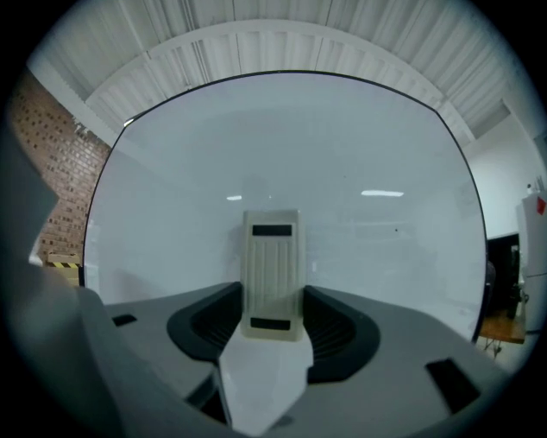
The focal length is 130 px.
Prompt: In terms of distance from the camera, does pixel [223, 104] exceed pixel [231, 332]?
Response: yes

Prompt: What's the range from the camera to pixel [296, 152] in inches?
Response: 7.0 inches

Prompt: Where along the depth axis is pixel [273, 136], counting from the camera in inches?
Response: 7.4 inches

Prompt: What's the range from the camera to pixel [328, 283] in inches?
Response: 5.8 inches

